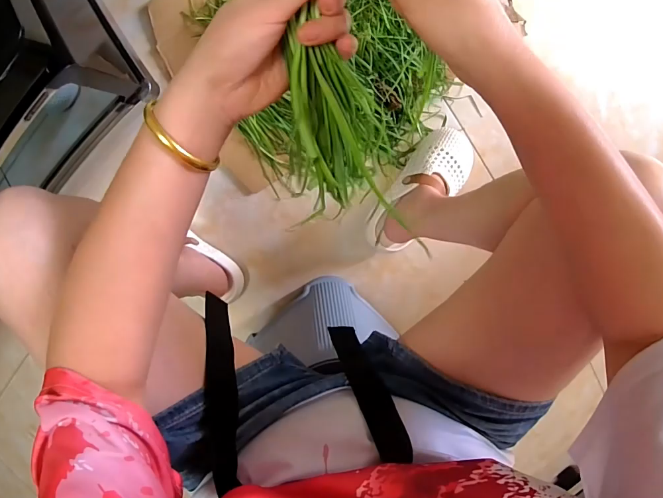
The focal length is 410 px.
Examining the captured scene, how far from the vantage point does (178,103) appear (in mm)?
223

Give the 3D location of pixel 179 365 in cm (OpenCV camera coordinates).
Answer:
(-14.1, 10.4, 34.1)

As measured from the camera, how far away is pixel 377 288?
73.4cm

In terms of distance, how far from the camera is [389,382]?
38.2 centimetres

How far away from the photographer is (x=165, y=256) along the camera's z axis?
25.4 cm

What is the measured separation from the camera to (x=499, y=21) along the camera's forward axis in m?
0.185

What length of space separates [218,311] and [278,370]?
90mm

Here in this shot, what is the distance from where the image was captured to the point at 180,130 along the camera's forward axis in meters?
0.229

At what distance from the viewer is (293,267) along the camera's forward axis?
0.731 m

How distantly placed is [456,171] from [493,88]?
0.471 m

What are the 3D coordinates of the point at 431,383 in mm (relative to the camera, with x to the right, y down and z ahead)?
(96, 135, 382)

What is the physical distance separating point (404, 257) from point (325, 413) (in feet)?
1.401

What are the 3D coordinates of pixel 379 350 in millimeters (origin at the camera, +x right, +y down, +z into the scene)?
(56, 122, 477)

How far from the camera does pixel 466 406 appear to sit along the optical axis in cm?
36.4

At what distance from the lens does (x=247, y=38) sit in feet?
0.693
